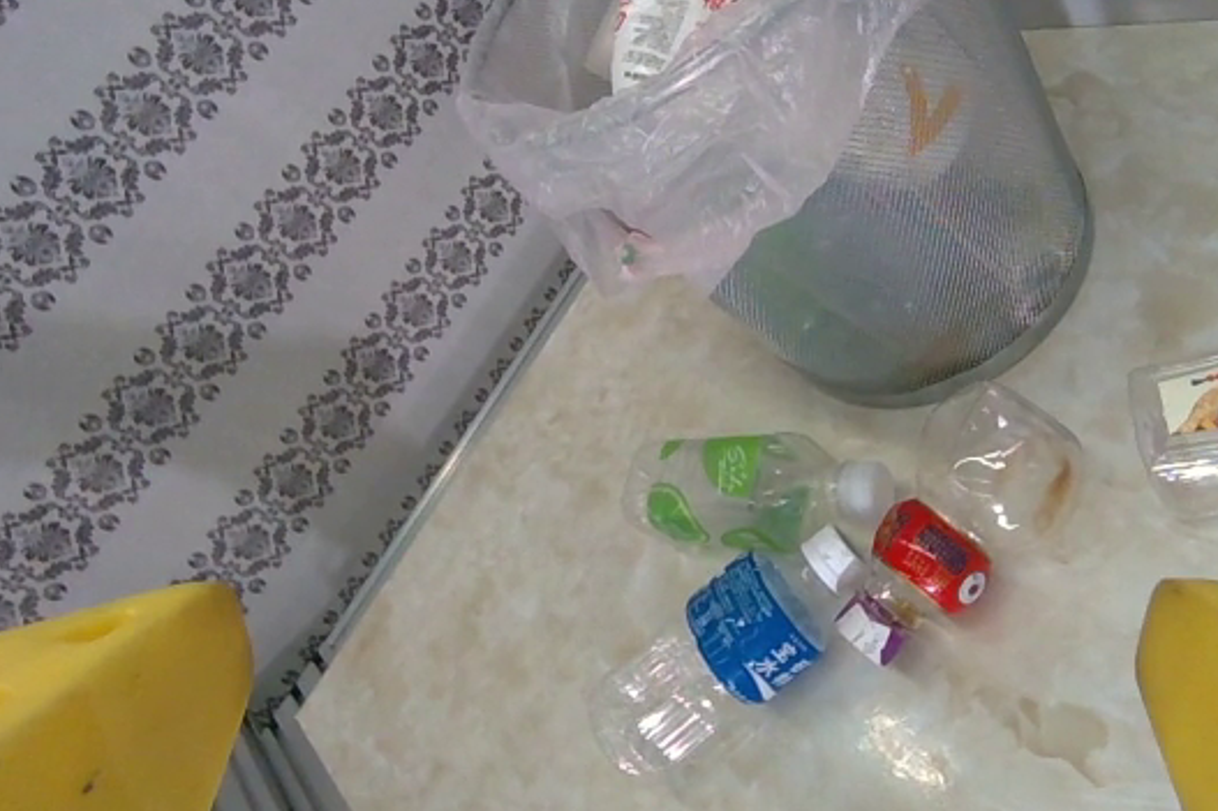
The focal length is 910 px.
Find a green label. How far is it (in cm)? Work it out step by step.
Pixel: (731, 458)
Edges: (734, 437), (734, 497)
Apparent size = 497 - 437 = 60 px
Actual size ≈ 3.5 cm
Distance from the camera = focal length * actual size / apparent size = 910 * 3.5 / 60 = 53.1 cm
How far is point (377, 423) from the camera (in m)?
0.821
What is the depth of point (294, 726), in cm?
70.6
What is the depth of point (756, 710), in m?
0.480
